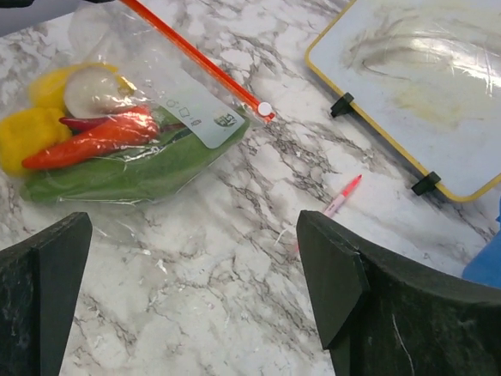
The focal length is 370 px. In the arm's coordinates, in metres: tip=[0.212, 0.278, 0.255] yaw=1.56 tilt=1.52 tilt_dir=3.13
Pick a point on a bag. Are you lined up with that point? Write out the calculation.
Bag: pixel (117, 126)
Spot straight below the gripper: (196, 350)
Error right in the image ≈ -0.085 m
Error up in the image ≈ 0.196 m
Image right, in the arm's axes = (cos(yaw), sin(yaw)) = (cos(1.56), sin(1.56)) = (0.011, 1.000)
Image up, in the arm's axes = (-sin(yaw), cos(yaw)) = (-1.000, 0.011)
Move = error right × image right + error up × image up = -0.085 × (0.011, 1.000) + 0.196 × (-1.000, 0.011) = (-0.197, -0.083) m
New position = tip + move = (0.212, 0.278) + (-0.197, -0.083) = (0.015, 0.195) m
Length of the move = √((-0.197)² + (-0.083)²) = 0.214 m
Lined up (within 0.02 m)? 0.214 ≥ 0.02, so no
